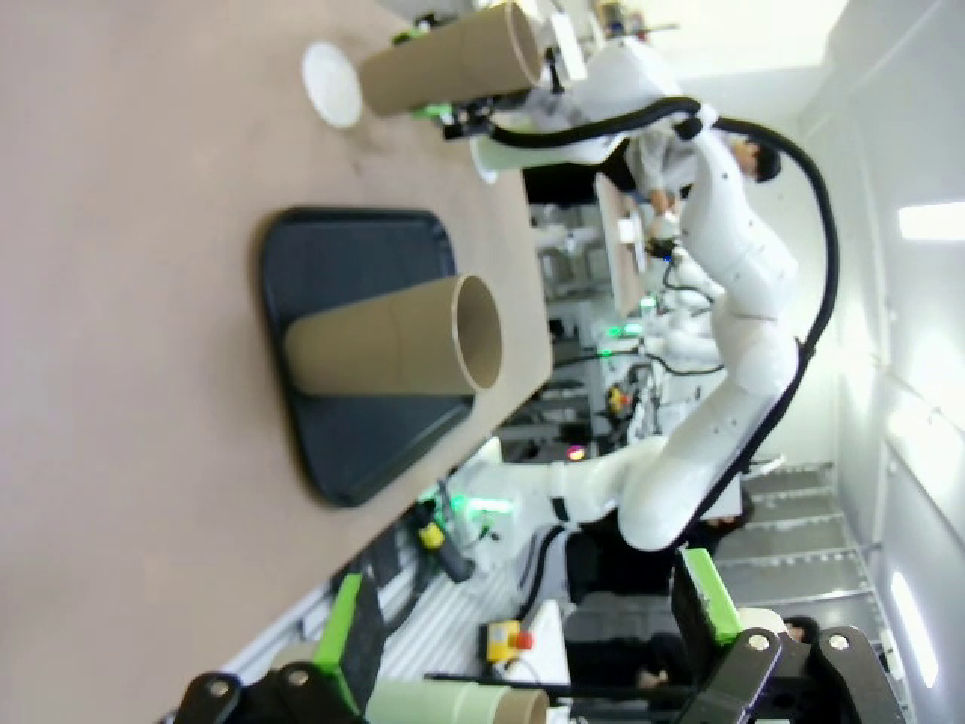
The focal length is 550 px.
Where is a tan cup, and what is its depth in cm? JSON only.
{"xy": [427, 338], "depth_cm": 35.1}
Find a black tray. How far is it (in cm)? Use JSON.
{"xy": [326, 257], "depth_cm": 47.7}
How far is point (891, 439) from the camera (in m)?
3.31
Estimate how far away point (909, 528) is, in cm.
297.1
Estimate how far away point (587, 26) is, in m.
3.26
